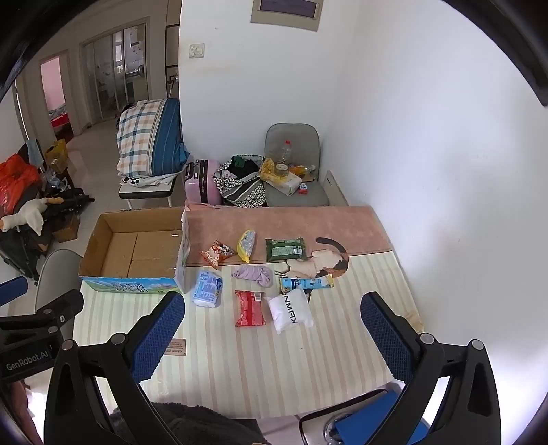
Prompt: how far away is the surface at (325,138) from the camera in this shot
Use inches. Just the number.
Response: 54

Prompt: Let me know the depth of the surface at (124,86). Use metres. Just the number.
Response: 2.60

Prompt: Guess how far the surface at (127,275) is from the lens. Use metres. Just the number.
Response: 0.56

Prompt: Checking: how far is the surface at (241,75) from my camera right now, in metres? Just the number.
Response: 1.01

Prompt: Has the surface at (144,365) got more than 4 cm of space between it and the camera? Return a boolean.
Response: True

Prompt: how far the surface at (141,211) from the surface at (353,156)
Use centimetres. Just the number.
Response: 106

